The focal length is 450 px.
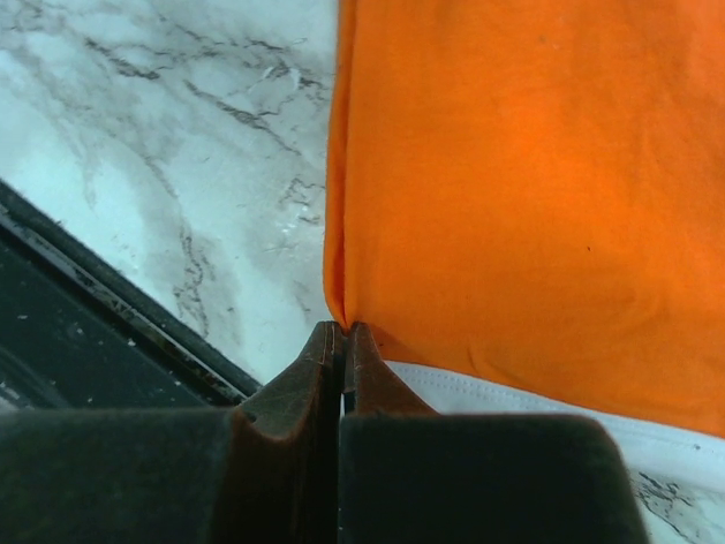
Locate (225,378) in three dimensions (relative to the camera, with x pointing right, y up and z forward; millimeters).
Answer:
(-54, -42, 179)

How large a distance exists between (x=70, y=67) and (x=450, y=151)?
0.140m

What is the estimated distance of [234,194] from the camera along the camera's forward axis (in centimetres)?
16.1

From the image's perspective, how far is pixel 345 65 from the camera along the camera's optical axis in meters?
0.142

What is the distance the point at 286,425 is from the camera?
0.222 ft

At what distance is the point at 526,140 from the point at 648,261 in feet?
0.169

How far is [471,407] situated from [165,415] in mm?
139

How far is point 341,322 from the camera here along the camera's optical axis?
0.148 meters

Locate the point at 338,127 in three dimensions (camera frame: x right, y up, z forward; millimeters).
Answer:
(-8, 46, 145)

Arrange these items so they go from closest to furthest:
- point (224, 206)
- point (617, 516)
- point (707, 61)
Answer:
1. point (617, 516)
2. point (707, 61)
3. point (224, 206)

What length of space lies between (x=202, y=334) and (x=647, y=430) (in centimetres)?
15.9

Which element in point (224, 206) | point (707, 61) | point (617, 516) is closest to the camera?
point (617, 516)

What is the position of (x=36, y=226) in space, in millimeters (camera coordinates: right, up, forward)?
(-133, 19, 183)

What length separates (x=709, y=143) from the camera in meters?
0.127

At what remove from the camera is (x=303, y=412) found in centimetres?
7.6

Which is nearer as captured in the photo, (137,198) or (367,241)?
(367,241)

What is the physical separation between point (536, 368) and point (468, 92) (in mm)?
90

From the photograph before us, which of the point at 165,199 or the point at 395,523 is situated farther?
the point at 165,199

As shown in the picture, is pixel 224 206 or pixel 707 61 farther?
pixel 224 206

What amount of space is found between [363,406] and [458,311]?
0.243ft

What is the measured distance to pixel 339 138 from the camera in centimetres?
14.5

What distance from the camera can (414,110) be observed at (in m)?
0.137

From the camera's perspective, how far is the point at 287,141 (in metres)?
0.154
